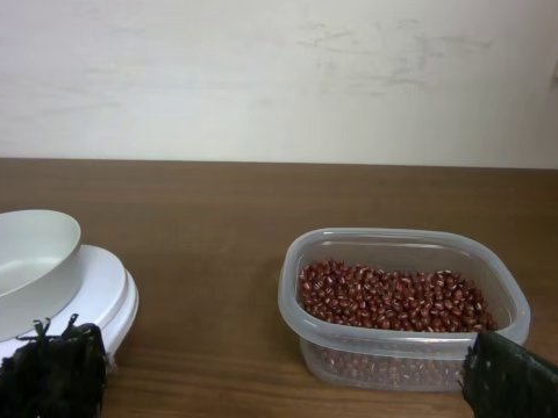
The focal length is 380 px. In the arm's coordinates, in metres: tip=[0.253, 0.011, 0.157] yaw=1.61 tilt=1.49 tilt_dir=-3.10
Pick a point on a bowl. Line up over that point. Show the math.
Bowl: at (0, 278)
Where the gripper would land: below the image
Error right in the image ≈ -0.246 m
Error up in the image ≈ 0.178 m
Image right, in the arm's axes = (cos(yaw), sin(yaw)) = (cos(1.61), sin(1.61)) = (-0.039, 0.999)
Image up, in the arm's axes = (-sin(yaw), cos(yaw)) = (-0.999, -0.039)
Move = error right × image right + error up × image up = -0.246 × (-0.039, 0.999) + 0.178 × (-0.999, -0.039) = (-0.168, -0.253) m
New position = tip + move = (0.253, 0.011) + (-0.168, -0.253) = (0.085, -0.242) m
Length of the move = √((-0.168)² + (-0.253)²) = 0.304 m
Lined up before the move (within 0.02 m)? 0.304 ≥ 0.02, so no
